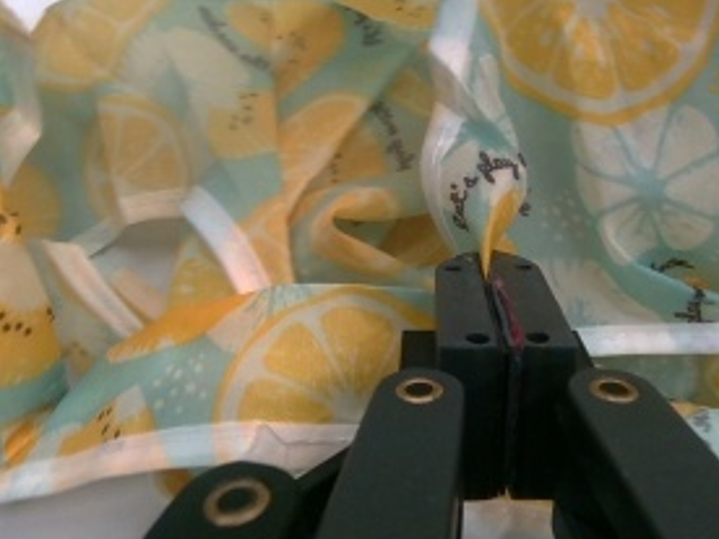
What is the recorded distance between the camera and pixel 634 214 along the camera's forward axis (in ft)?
0.491

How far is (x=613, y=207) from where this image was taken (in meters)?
0.148

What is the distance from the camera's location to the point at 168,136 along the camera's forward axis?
0.160m

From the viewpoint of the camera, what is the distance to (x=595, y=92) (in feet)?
0.475

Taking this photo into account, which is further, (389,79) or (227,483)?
(389,79)

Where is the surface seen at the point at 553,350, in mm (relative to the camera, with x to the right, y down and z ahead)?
(28, 12, 78)

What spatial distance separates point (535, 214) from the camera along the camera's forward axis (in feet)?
0.512

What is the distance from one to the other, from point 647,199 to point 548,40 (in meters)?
0.051

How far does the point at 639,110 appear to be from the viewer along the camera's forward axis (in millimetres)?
143

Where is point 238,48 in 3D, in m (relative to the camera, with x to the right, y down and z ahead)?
(-0.033, -0.060, 0.159)

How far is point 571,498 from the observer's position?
74mm

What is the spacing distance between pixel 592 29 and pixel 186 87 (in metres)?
0.109

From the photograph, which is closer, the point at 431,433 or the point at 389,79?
the point at 431,433

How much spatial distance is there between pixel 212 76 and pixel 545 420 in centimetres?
12.6

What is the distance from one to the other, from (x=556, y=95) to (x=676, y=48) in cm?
3.3

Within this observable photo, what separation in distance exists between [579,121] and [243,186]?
3.50 inches

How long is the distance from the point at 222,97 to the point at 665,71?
118 mm

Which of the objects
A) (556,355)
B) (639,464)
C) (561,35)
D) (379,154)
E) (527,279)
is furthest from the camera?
(379,154)

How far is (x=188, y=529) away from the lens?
0.184ft

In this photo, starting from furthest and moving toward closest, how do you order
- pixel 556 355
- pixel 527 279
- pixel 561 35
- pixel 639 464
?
pixel 561 35
pixel 527 279
pixel 556 355
pixel 639 464

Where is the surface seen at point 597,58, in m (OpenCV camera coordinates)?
(0.063, -0.056, 0.144)

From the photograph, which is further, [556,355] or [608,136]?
[608,136]

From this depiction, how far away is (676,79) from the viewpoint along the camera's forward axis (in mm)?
140
